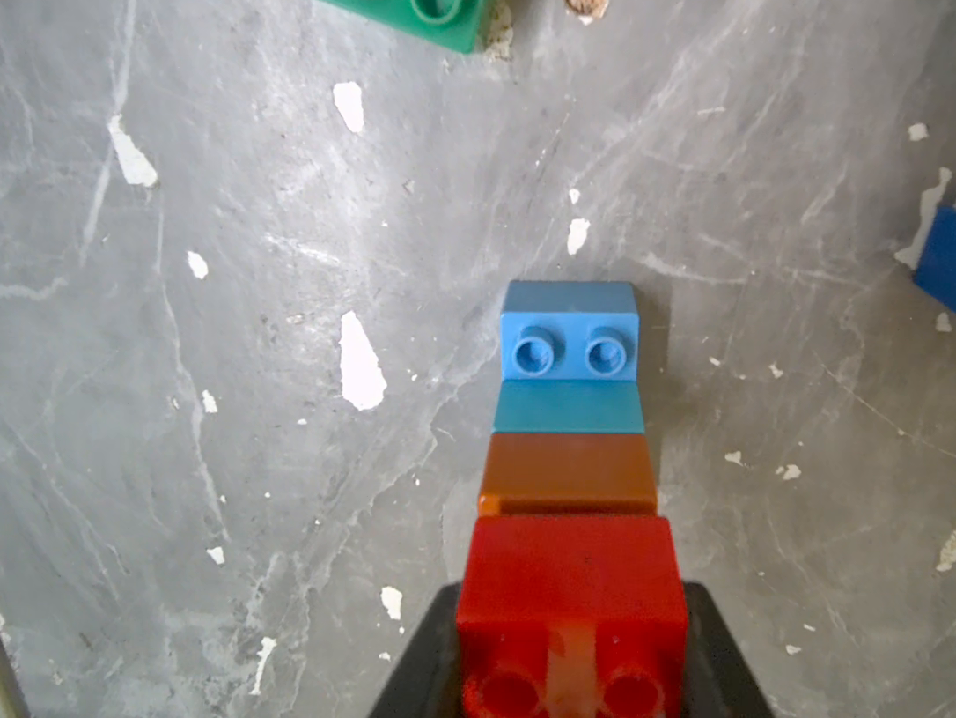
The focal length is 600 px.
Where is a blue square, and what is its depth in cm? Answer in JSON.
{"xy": [569, 325], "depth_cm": 13.4}
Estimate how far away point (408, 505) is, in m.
0.18
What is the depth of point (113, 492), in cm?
17.4
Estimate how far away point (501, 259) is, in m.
0.15
